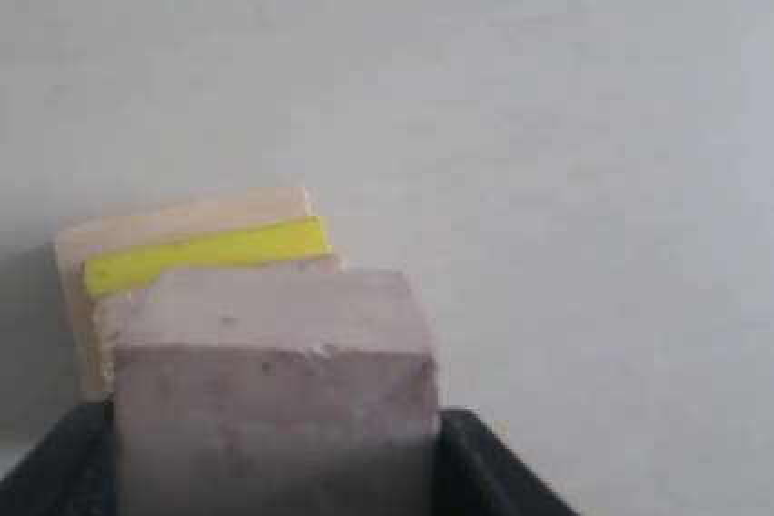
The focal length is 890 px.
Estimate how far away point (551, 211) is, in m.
0.378
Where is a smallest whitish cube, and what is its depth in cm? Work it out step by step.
Position in the image: (278, 391)
Opposite edges: (119, 450), (433, 455)
Apparent size = √((433 - 119)² + (455 - 450)²) = 314 px
True size ≈ 3.7 cm
Distance = focal length × true size / apparent size = 890 × 3.7 / 314 = 10.5 cm
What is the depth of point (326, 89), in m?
0.367
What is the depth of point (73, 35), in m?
0.355
